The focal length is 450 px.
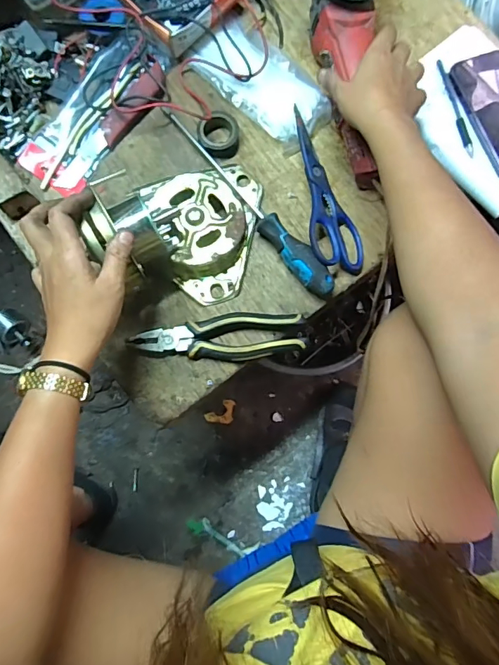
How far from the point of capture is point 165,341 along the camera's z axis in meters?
0.50

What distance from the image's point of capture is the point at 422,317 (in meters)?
0.37

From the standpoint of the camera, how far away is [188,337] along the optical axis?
0.50 m

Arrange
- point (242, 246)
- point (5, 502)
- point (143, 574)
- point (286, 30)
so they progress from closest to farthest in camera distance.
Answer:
1. point (5, 502)
2. point (143, 574)
3. point (242, 246)
4. point (286, 30)

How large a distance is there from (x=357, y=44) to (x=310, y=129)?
10.3cm

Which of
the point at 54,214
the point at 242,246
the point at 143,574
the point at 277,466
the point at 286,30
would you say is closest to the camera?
the point at 54,214

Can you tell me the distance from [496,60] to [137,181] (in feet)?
1.56

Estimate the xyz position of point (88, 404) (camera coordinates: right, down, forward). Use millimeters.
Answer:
(-283, 127, 797)

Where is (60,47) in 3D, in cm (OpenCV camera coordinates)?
(-23.2, -35.0, 55.4)

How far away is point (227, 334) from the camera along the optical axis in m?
0.52

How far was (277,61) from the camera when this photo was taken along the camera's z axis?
56.9cm

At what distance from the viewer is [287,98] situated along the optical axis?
547 mm

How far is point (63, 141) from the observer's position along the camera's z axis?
54.1 cm

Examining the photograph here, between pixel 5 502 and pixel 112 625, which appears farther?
pixel 112 625

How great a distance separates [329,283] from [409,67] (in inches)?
9.56

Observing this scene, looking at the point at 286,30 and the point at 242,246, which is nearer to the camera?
the point at 242,246

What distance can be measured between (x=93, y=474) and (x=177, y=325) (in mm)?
427

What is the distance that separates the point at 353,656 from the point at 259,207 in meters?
0.44

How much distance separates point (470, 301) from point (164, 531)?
670 millimetres

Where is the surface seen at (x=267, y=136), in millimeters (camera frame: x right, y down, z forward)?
(22, -243, 560)

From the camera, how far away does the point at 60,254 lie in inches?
15.11

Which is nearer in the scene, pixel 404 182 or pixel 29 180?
pixel 404 182

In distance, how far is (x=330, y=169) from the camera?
55.8 centimetres
